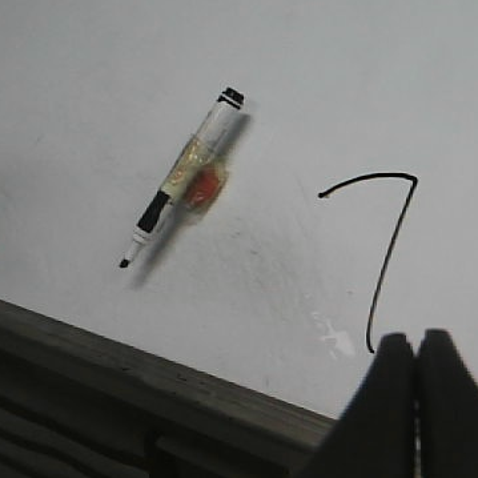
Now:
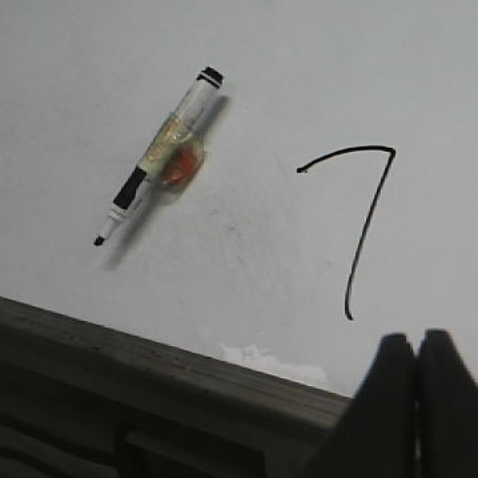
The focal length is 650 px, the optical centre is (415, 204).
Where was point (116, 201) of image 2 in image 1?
[140, 225]
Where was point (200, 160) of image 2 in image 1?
[222, 181]
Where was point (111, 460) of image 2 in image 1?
[142, 463]
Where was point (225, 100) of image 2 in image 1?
[247, 118]
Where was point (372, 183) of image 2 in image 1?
[393, 212]
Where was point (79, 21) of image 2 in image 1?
[100, 33]
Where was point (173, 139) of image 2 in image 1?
[195, 161]
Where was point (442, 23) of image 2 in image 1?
[466, 44]
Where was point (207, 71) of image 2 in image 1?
[227, 92]
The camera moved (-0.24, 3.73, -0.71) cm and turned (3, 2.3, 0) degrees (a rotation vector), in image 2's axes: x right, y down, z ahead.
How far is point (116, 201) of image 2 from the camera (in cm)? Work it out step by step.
Match in image 1: (140, 225)
Lens distortion: small
With the camera's turn undone = (140, 225) rotated by (-3, -2.3, 0) degrees = (108, 260)
Disparity in y = 260 - 201 = 59 px
Pixels from centre = 260 - 204 = 56 px
Depth = (focal length * move down - pixels from centre * move ahead) / disparity = (650 * 3.73 - 56 * (-0.71)) / 59 = (2424.5 - (-39.76)) / 59 = 2464.26 / 59 = 41.8 cm
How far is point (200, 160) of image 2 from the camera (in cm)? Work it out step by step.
Match in image 1: (222, 181)
Lens distortion: small
With the camera's turn undone = (222, 181) rotated by (-3, -2.3, 0) degrees = (193, 215)
Disparity in y = 215 - 160 = 55 px
Pixels from centre = 215 - 204 = 11 px
Depth = (focal length * move down - pixels from centre * move ahead) / disparity = (650 * 3.73 - 11 * (-0.71)) / 55 = (2424.5 - (-7.81)) / 55 = 2432.31 / 55 = 44.2 cm
